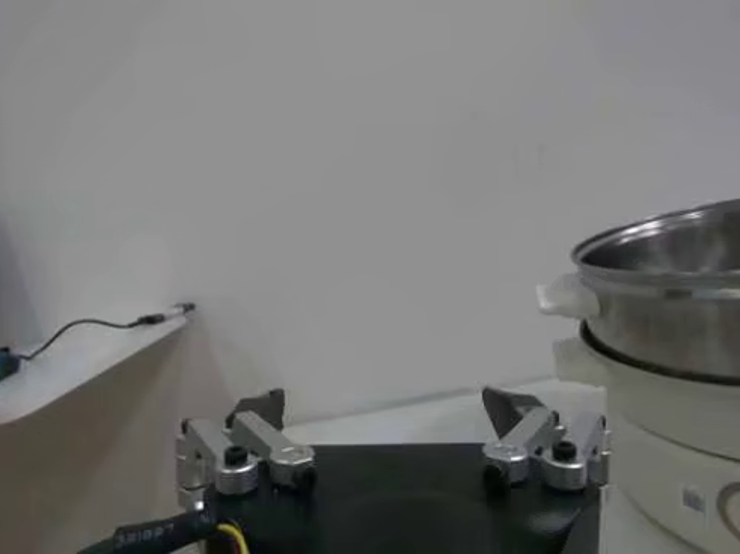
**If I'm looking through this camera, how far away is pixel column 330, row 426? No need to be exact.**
0.73 meters

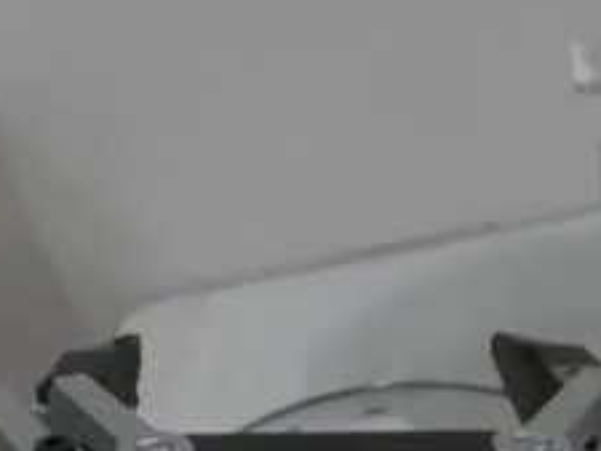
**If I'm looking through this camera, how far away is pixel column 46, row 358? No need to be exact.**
0.86 meters

